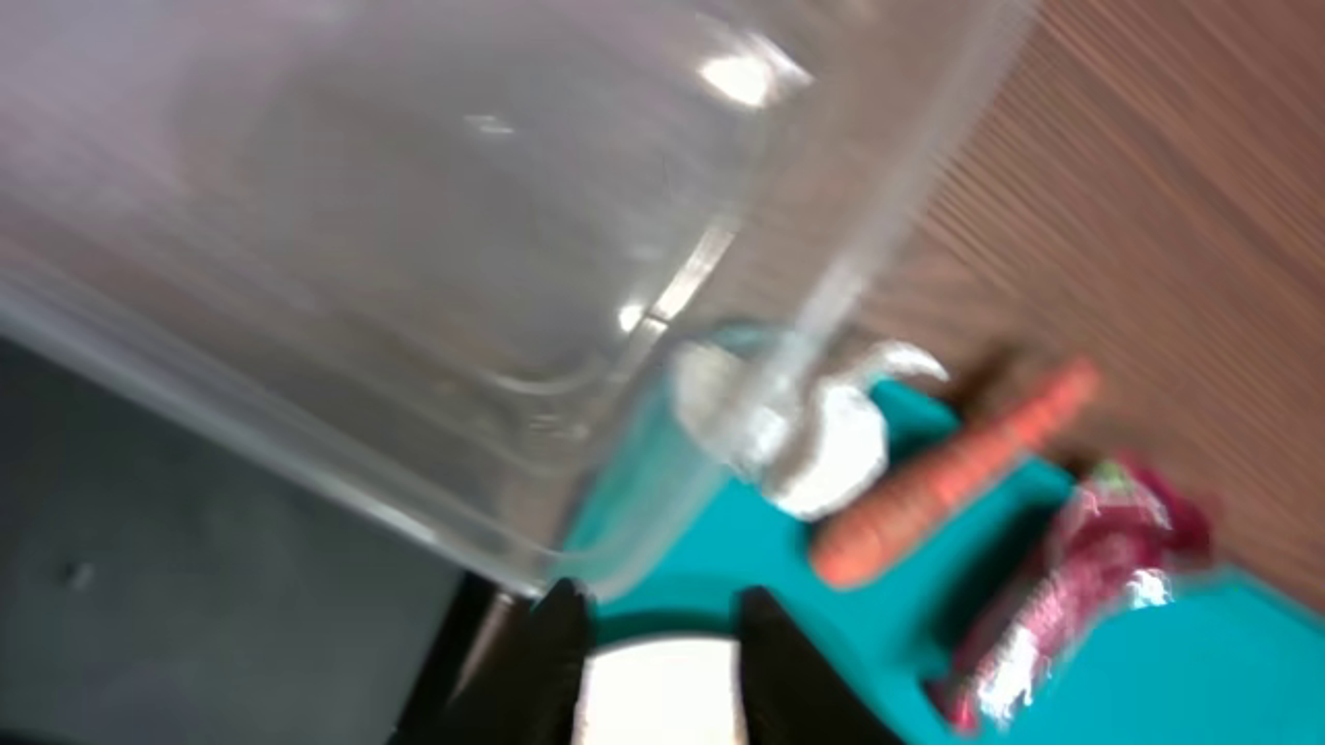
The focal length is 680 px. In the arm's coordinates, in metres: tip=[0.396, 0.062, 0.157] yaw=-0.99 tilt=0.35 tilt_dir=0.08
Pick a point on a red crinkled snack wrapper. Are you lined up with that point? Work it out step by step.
Red crinkled snack wrapper: at (1129, 530)
Going straight down, the gripper lands at: (589, 400)
Offset right in the picture ≈ 0.212 m
Offset up in the picture ≈ -0.053 m
Picture right, in the arm's axes = (cos(yaw), sin(yaw)) = (cos(-0.99), sin(-0.99)) = (0.549, -0.836)
Picture up, in the arm's axes = (-sin(yaw), cos(yaw)) = (0.836, 0.549)
Move = offset right × picture right + offset up × picture up = 0.212 × (0.549, -0.836) + (-0.053) × (0.836, 0.549) = (0.072, -0.206) m
Goal = tip + move = (0.396, 0.062) + (0.072, -0.206) = (0.468, -0.144) m
Distance to move = √(0.072² + (-0.206)²) = 0.218 m
Lined up (within 0.02 m)? 0.218 ≥ 0.02, so no
